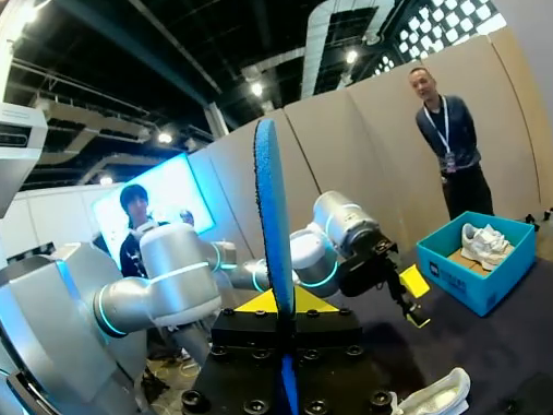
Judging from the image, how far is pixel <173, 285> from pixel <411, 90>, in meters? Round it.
2.2 m
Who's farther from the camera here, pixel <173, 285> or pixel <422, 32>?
pixel <422, 32>
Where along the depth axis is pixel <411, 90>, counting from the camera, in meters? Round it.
1.6 m
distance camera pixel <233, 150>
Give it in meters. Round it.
2.0 m
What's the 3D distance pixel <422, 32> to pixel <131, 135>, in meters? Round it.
7.1 m
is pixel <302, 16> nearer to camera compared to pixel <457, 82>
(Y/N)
N
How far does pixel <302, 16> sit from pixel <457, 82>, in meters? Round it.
3.7 m
